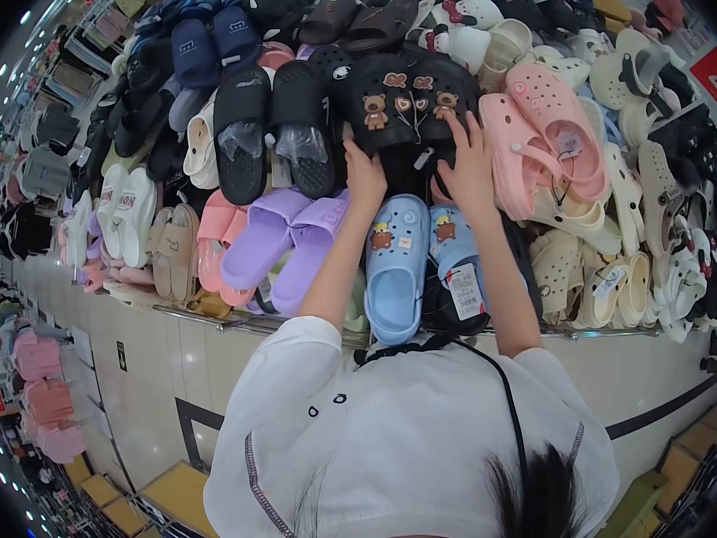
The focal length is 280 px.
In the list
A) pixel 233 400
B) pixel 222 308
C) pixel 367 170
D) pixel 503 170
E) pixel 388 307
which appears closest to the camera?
pixel 233 400

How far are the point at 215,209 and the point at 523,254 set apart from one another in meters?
0.645

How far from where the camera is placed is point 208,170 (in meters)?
0.488

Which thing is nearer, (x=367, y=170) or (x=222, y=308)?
(x=367, y=170)

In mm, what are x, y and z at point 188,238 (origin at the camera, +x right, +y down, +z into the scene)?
(-407, -73, 566)

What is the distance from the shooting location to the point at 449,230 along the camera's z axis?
43.4 cm

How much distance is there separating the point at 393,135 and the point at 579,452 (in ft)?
1.439

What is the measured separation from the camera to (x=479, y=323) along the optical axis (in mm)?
453

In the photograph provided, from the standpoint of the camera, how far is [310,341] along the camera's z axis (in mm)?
312

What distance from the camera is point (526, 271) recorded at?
1.416 feet

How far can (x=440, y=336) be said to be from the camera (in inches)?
19.95

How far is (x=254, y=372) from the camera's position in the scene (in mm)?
278

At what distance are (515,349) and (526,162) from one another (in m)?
0.297

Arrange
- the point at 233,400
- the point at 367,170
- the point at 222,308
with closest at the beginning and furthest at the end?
the point at 233,400, the point at 367,170, the point at 222,308

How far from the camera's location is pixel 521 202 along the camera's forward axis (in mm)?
324

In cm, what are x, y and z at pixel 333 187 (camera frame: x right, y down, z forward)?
(-4.6, -14.9, 48.9)

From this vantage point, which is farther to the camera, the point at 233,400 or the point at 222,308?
the point at 222,308

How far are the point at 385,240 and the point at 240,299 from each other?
345mm

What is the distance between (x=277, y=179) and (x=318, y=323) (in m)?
0.314

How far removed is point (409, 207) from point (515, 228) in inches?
8.32

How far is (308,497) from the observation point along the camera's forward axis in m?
0.138

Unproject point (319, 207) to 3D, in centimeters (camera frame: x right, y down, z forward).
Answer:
(-6.7, -10.4, 45.7)

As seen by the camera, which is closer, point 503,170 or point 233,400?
point 233,400
